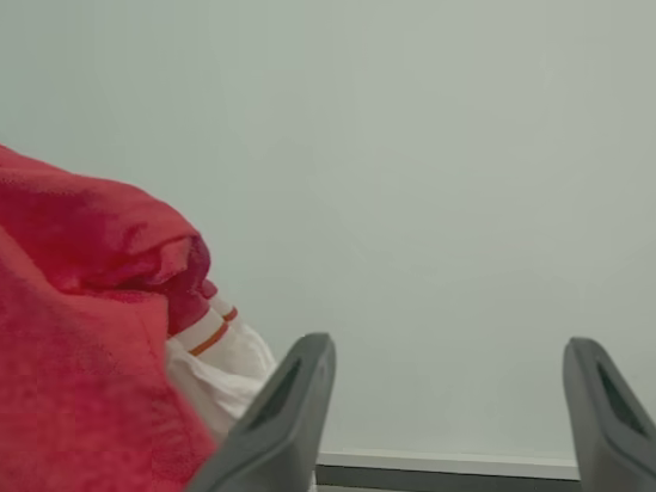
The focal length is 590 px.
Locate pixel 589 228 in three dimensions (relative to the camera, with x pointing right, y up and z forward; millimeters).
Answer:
(288, 22, 615)

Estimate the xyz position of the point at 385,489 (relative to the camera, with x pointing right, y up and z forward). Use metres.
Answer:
(0.079, -0.362, 0.838)

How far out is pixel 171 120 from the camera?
0.791m

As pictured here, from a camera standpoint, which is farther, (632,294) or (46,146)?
(46,146)

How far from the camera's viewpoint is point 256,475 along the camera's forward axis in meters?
0.079

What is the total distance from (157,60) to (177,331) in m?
0.642

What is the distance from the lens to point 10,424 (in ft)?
0.571

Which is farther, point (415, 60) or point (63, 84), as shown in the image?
point (63, 84)

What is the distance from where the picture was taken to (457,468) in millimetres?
767

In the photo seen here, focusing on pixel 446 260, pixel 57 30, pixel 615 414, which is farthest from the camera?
pixel 57 30

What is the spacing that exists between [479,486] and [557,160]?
46.3cm

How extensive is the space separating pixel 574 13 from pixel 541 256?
0.254 m

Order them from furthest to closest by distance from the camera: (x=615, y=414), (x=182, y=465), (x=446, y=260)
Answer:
(x=446, y=260), (x=182, y=465), (x=615, y=414)

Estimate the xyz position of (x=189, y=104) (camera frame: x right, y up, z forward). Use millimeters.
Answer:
(-161, 167, 774)

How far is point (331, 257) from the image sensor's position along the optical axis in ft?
2.485

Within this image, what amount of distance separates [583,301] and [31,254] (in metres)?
0.590

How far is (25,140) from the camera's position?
887 millimetres

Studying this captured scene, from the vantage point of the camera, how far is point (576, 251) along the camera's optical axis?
2.064 ft

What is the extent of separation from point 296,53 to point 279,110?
0.068m

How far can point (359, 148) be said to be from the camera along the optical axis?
702 millimetres

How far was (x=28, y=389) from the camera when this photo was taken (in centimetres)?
17.7

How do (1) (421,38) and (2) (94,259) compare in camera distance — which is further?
(1) (421,38)

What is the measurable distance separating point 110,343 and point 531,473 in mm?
693
